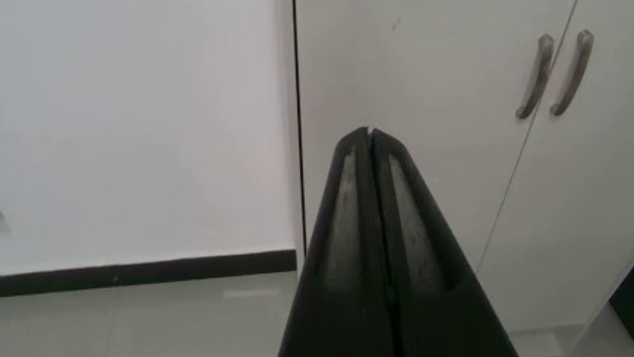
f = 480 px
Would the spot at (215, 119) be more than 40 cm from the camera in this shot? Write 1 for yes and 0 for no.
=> 1
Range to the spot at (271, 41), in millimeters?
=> Maybe 711 mm.
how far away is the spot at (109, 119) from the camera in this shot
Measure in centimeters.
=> The spot at (109, 119) sits about 78.2 cm away.
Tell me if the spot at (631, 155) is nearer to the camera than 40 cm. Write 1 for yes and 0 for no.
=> 0
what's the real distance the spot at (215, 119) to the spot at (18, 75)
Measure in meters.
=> I get 0.293 m.
